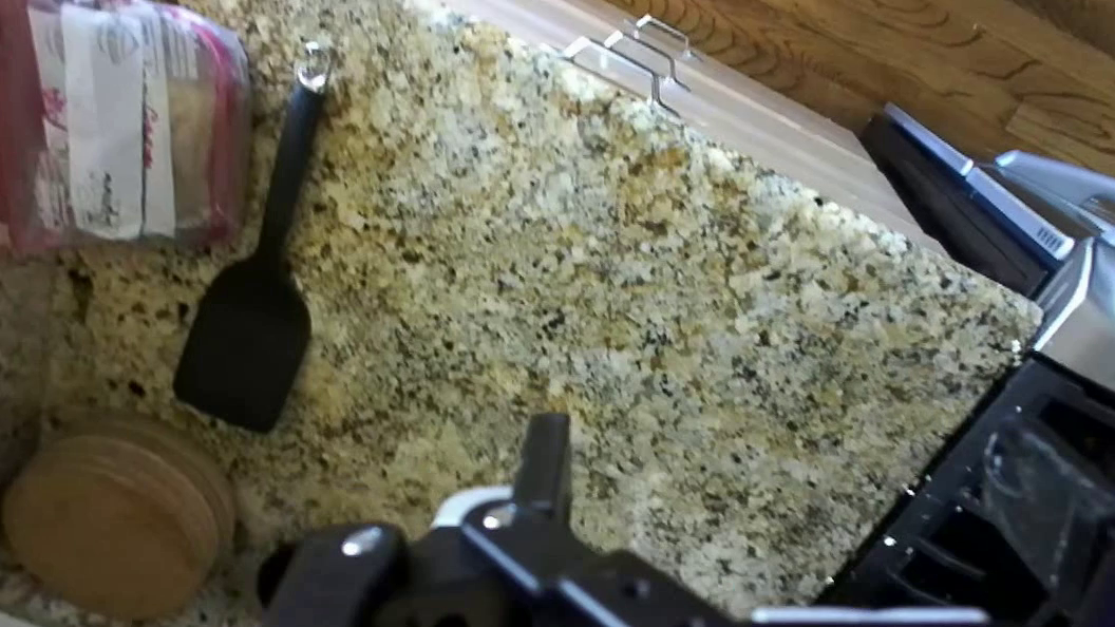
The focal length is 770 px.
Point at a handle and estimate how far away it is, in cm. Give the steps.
Location: (312, 72)
Edge pixels: (266, 261), (319, 48)
Span in pixels = √((319 − 266)² + (261 − 48)²) = 219 px
Actual span ≈ 17.1 cm
Depth = focal length × actual span ÷ span in pixels = 770 × 17.1 ÷ 219 = 60.1 cm
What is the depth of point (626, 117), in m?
0.553
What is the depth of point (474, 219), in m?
0.599
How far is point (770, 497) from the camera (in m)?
0.696
